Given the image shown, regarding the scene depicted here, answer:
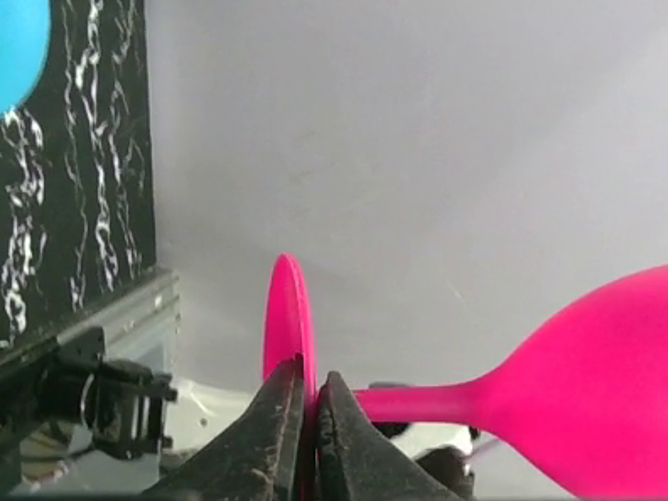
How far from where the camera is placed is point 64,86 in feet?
2.17

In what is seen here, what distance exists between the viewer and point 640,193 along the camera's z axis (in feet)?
2.43

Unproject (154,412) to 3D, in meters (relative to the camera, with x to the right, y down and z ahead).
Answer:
(-0.173, 0.155, 0.621)

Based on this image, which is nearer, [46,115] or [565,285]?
[46,115]

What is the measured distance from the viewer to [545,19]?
72.4 cm

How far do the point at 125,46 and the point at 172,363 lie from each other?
44.2 cm

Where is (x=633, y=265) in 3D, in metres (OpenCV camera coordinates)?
(0.343, 0.018, 0.763)

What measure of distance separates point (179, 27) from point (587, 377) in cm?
78.0

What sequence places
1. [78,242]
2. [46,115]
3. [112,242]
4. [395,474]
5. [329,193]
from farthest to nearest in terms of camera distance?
[329,193], [112,242], [78,242], [46,115], [395,474]

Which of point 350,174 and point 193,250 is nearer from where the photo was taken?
point 350,174

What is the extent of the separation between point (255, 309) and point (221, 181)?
0.591 feet

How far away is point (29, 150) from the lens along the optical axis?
2.038 ft

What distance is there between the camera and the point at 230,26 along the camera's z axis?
0.81 metres

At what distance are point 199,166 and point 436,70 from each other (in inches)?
12.71

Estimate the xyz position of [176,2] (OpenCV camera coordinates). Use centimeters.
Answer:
(-19.4, -30.3, 82.0)

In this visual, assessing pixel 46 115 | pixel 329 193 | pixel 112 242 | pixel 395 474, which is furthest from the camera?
pixel 329 193

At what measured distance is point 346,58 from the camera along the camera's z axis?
78.7cm

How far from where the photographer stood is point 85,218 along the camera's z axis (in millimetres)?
716

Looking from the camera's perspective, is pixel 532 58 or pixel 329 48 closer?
pixel 532 58

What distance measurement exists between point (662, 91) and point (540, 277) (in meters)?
0.24

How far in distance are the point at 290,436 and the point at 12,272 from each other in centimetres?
59.2

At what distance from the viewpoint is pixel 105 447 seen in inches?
24.47

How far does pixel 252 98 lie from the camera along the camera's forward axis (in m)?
0.83
